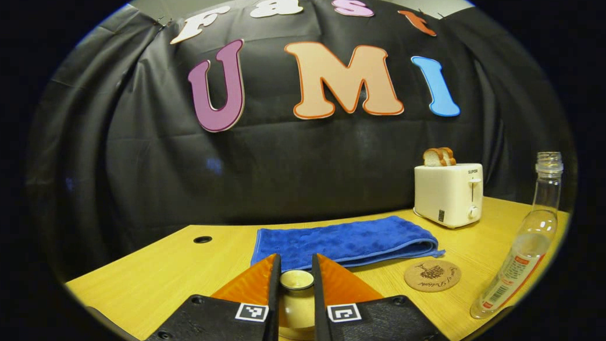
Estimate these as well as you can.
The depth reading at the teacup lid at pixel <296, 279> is 11.1 centimeters.
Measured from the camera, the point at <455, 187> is 29.5 centimeters away.
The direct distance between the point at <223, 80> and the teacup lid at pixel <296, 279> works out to 60.6 centimeters.
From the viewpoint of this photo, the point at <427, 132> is 51.1 centimeters away.
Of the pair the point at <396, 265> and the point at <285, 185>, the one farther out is the point at <285, 185>.
